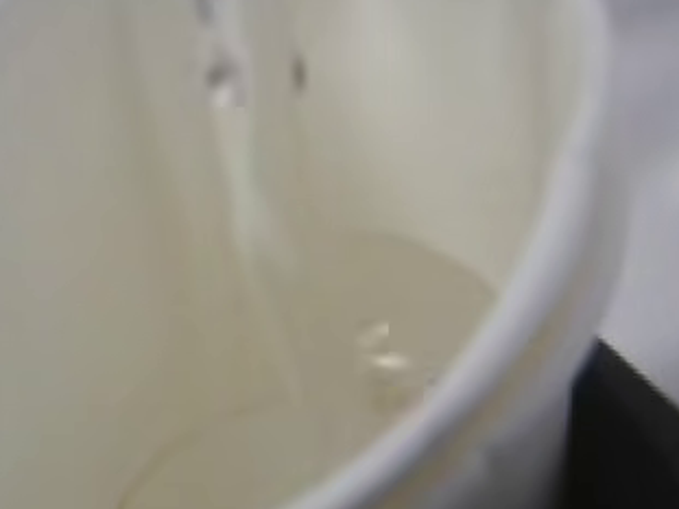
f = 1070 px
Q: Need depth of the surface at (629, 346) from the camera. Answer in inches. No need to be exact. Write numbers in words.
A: Nine inches
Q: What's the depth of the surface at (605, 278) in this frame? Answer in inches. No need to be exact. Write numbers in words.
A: Nine inches
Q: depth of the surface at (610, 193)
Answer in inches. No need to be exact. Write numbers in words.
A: Nine inches
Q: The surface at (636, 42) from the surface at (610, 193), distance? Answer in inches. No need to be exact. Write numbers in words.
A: Two inches
